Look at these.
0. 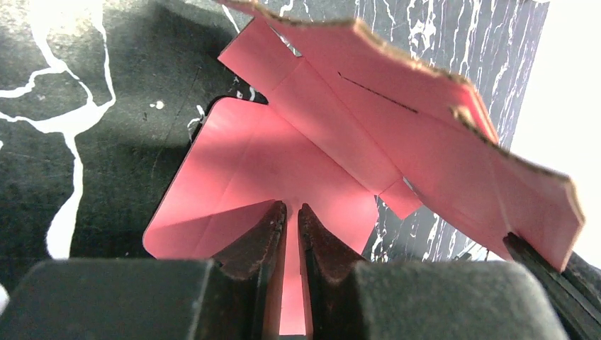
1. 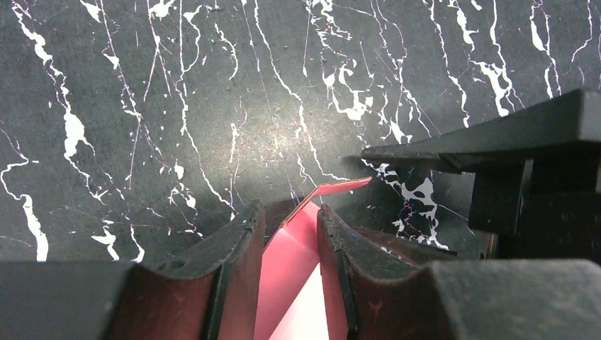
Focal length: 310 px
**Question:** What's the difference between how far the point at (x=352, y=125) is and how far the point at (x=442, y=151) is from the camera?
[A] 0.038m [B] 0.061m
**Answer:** B

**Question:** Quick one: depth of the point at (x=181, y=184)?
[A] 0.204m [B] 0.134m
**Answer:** A

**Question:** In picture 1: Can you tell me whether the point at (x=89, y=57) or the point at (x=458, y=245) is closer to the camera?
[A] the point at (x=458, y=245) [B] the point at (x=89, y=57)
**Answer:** B

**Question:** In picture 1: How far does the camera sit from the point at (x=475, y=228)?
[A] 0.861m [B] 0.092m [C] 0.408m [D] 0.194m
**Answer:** D

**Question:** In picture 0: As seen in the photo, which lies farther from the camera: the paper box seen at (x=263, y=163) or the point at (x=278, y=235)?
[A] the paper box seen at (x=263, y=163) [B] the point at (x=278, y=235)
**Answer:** A

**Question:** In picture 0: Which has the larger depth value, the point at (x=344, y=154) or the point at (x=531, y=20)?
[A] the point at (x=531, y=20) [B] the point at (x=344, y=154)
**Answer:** A

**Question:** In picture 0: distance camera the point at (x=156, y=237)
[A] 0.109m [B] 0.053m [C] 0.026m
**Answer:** A

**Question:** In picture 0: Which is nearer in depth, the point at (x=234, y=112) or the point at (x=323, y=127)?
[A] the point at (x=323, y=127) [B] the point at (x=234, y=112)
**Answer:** B

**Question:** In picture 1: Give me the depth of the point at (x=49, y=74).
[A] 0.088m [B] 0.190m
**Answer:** B

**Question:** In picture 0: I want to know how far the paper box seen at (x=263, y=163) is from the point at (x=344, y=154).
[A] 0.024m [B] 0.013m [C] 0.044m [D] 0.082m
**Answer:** C

